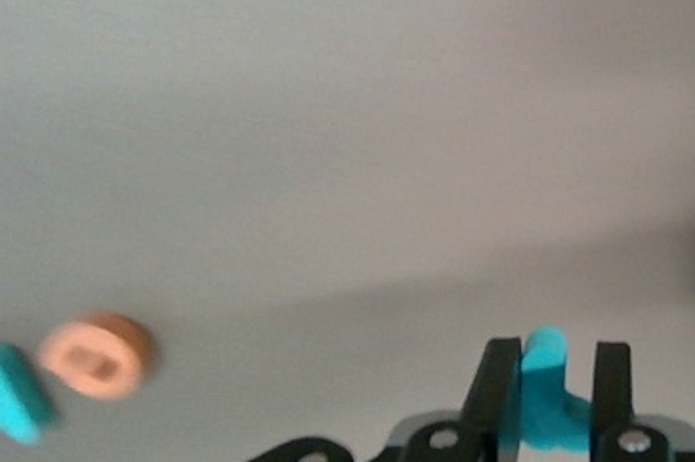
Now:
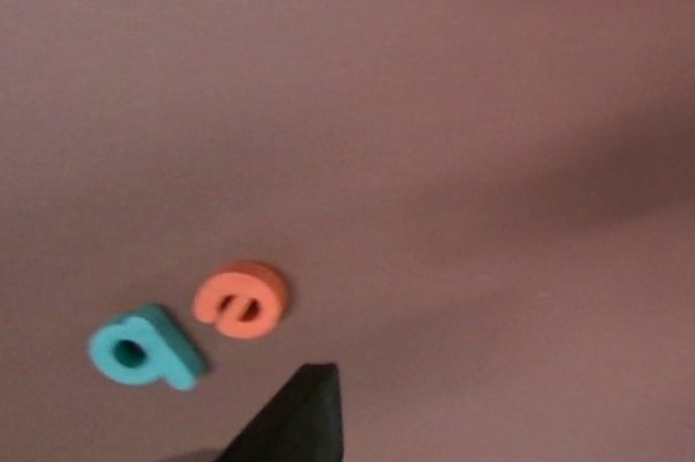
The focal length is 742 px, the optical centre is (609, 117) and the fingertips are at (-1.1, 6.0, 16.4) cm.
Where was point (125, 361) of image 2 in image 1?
out of view
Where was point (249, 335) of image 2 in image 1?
[100, 395]
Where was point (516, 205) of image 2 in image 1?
[423, 313]
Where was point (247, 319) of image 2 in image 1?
[101, 378]
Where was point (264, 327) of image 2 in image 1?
[117, 390]
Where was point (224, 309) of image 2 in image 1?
[78, 364]
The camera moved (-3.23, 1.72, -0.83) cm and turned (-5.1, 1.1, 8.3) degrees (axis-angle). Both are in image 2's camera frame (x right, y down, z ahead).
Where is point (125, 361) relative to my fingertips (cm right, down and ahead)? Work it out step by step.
Same point in image 1: out of view, so can't triangulate
Estimated depth: about 24.3 cm
Right of the camera: about -16.1 cm
Down from the camera: about 8.1 cm
Offset = (right, down, depth) - fingertips = (-16.1, 8.1, 24.3) - (-1.1, 6.0, 16.4) = (-15.0, 2.1, 7.9) cm
Between the fingers? no
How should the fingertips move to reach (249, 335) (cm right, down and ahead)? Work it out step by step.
Same point in image 1: (100, 395)
Lens distortion: small
Without the rotation = (100, 395) rotated by (5.1, -1.1, -8.3) degrees = (136, 394)
Parallax in x = 136 - 249 = -113 px
Pixels from centre = 136 - 609 = -473 px
Depth = (focal length * move right - pixels from centre * move ahead) / parallax = (742 * (-3.23) - (-473) * (-0.83)) / (-113) = (-2396.66 - 392.59) / (-113) = -2789.25 / (-113) = 24.7 cm
Right of the camera = (x - centre x) * depth / focal length = (249 - 609) * 24.7 / 742 = -12.0 cm
Down from the camera = (y - centre y) * depth / focal length = (335 - 117) * 24.7 / 742 = 7.3 cm
Offset = (right, down, depth) - fingertips = (-12.0, 7.3, 24.7) - (-1.1, 6.0, 16.4) = (-10.9, 1.3, 8.3) cm
Between the fingers? no
